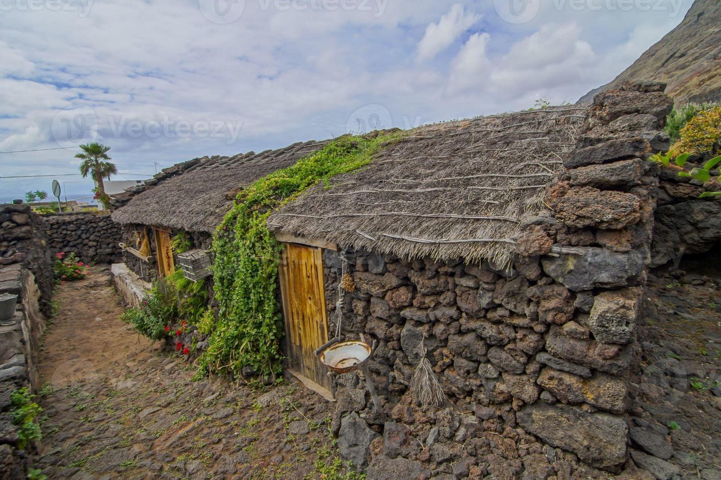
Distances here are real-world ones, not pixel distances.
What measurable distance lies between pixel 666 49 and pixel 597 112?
30574 millimetres

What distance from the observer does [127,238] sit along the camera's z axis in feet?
39.8

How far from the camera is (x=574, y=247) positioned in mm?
2557

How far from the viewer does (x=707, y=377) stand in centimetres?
316

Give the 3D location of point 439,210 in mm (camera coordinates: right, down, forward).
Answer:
(817, -305, 3576)

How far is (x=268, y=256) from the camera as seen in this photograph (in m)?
5.06

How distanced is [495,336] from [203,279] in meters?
5.53

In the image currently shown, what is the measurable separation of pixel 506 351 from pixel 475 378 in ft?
1.45

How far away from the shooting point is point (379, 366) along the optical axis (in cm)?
397

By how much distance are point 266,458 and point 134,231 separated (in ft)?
31.9

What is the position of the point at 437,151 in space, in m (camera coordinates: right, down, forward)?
(1.16, -1.33, 5.23)

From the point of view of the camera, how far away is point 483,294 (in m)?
3.01

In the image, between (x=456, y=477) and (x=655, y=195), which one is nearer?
(x=456, y=477)

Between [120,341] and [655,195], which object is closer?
[655,195]

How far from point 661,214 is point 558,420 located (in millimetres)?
3874

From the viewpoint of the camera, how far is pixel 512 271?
9.26 ft

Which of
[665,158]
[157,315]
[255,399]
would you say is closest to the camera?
[665,158]

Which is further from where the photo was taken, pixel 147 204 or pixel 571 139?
pixel 147 204

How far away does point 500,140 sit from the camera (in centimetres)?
464

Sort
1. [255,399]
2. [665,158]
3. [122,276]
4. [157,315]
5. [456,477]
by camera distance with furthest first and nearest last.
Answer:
[122,276], [157,315], [255,399], [456,477], [665,158]

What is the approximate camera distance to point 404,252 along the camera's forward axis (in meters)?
3.31

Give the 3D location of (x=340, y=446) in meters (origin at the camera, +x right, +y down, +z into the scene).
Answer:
(-0.20, 2.15, 3.61)

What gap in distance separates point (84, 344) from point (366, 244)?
7.12 m
